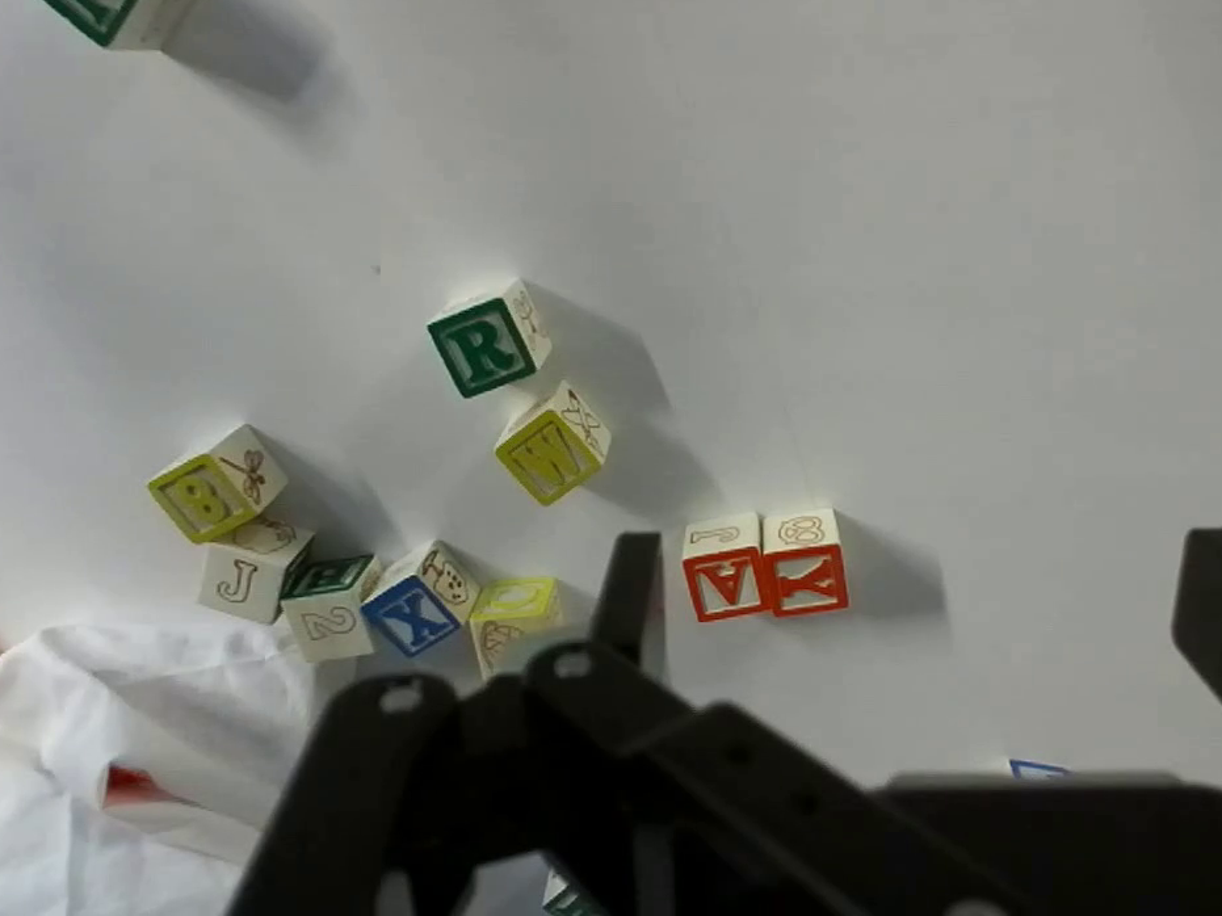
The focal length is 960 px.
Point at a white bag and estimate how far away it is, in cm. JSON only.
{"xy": [180, 704], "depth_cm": 39.1}
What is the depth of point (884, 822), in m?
0.08
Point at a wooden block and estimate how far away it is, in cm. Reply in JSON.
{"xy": [215, 491], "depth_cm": 36.1}
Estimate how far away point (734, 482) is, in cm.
39.6
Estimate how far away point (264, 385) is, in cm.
37.7
